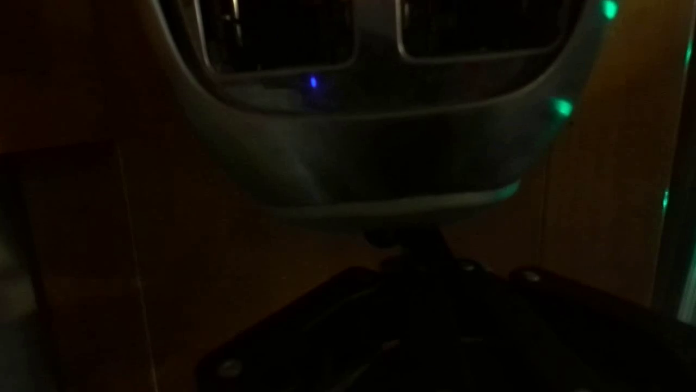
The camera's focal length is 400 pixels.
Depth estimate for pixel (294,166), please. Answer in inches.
4.3 in
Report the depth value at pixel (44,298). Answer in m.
0.329 m
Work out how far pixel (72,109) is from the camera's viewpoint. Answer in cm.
25.2 cm
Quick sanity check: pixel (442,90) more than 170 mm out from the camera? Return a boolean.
False
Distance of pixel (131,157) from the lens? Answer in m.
0.293 m
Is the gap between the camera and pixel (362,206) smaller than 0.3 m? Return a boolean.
True
